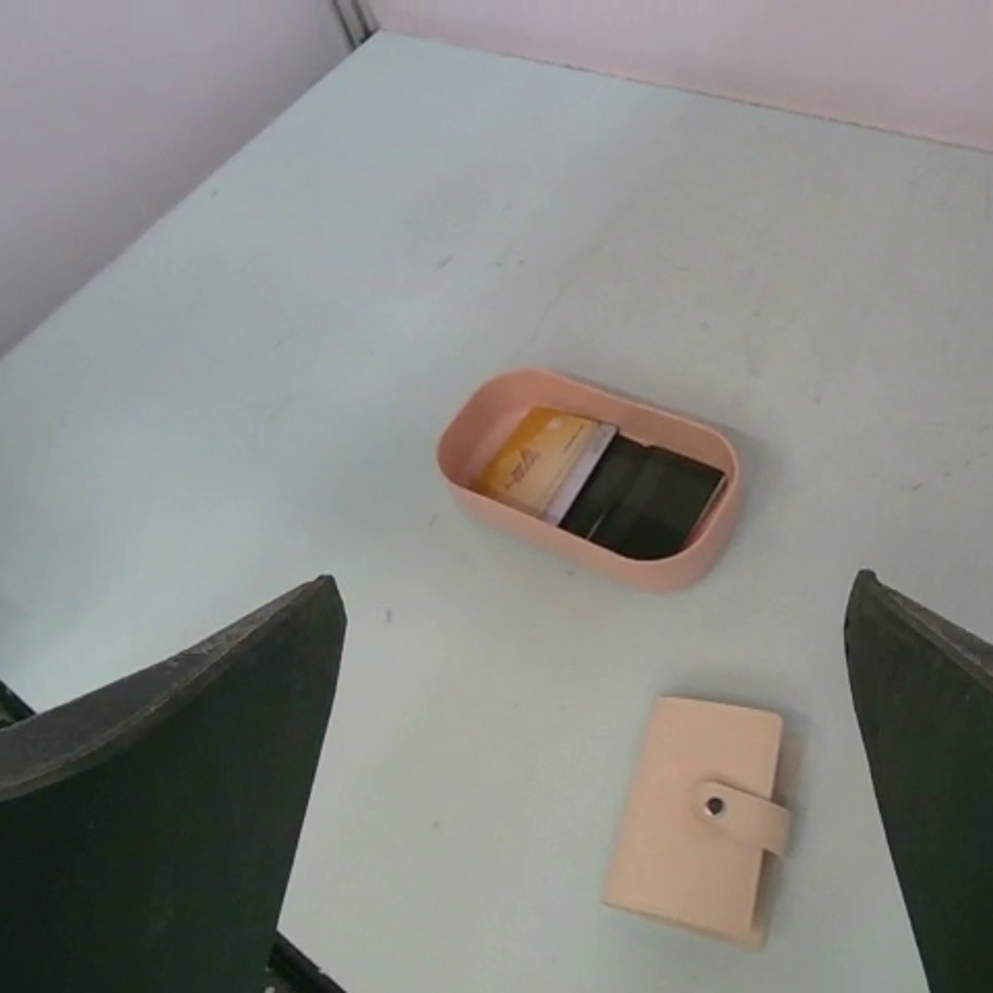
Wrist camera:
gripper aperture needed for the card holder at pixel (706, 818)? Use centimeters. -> 7.9 cm
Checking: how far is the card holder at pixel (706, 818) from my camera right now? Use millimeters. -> 425 mm
